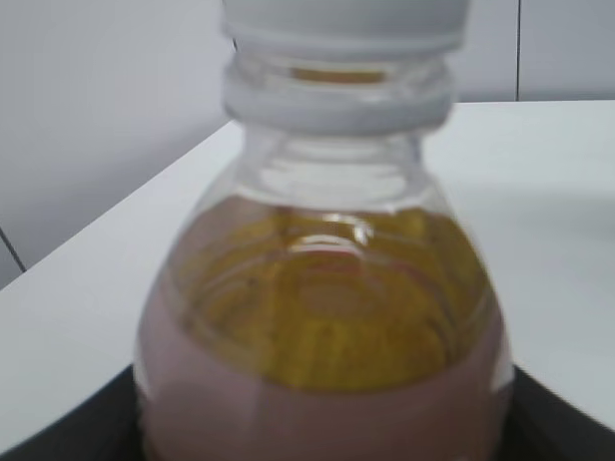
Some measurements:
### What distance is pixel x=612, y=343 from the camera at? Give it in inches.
Maybe 10.8 inches.

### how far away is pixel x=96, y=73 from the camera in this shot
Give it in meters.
Somewhere near 0.570 meters.

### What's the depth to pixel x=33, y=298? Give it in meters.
Pixel x=33, y=298 sits about 0.415 meters away.

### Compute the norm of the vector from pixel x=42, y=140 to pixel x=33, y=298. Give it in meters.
I'd say 0.202 meters.

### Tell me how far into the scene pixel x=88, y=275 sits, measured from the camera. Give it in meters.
Estimated at 0.431 meters.

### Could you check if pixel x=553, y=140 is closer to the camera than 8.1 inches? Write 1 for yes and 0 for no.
0

